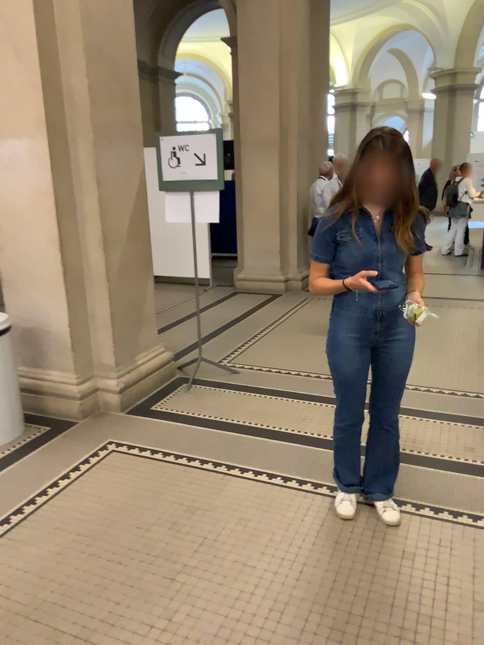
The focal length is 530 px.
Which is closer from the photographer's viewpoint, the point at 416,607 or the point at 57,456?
the point at 416,607

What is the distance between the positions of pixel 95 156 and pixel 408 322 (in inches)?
85.6

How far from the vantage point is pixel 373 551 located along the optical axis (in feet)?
7.13

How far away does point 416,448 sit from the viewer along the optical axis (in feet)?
9.71

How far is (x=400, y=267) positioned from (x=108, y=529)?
5.53 ft

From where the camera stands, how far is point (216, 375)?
414cm

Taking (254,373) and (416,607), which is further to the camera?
(254,373)

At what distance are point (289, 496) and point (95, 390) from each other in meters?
1.61

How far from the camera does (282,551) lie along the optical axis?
219 cm

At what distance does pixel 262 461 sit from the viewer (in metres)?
2.90

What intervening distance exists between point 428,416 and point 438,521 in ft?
3.60

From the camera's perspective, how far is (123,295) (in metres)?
3.69

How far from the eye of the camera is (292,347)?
4703 mm

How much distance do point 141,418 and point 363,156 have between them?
2217 mm

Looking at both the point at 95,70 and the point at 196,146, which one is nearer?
the point at 95,70

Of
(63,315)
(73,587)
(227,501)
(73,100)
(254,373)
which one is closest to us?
(73,587)

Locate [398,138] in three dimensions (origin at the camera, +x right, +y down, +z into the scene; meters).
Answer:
(0.57, -0.67, 1.96)

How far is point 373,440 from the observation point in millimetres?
2387

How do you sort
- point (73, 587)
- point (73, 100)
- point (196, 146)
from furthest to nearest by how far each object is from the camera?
point (196, 146)
point (73, 100)
point (73, 587)

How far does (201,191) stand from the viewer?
152 inches

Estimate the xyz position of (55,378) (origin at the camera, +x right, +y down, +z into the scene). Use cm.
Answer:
(-122, 37, 349)

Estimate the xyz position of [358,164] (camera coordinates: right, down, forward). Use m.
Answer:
(0.43, -0.59, 2.02)

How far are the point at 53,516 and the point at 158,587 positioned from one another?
72 cm
